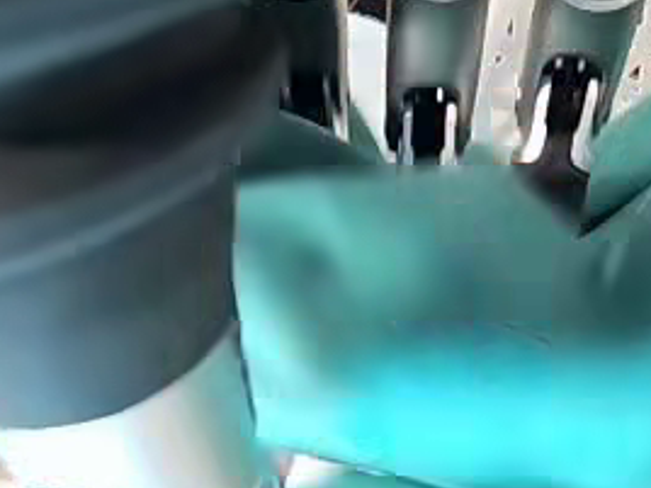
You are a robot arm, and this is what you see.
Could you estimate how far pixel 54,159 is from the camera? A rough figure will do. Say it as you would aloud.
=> fifty-six millimetres
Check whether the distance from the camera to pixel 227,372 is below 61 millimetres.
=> no
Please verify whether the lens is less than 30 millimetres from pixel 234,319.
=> no
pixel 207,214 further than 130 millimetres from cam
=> no
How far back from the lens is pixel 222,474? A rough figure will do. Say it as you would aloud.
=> eighty-eight millimetres
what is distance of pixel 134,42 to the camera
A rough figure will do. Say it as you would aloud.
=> fifty-four millimetres
